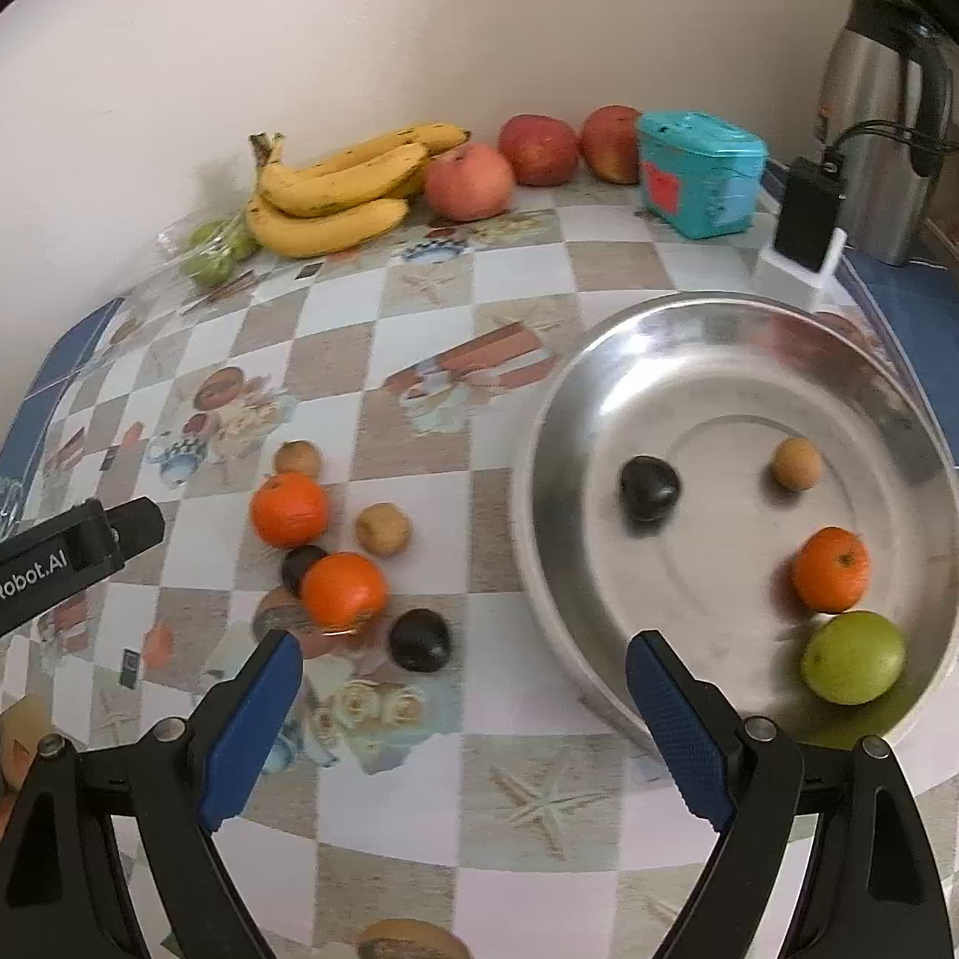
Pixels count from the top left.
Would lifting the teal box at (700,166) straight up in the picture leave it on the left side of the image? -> no
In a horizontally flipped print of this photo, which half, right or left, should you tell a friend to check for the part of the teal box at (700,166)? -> left
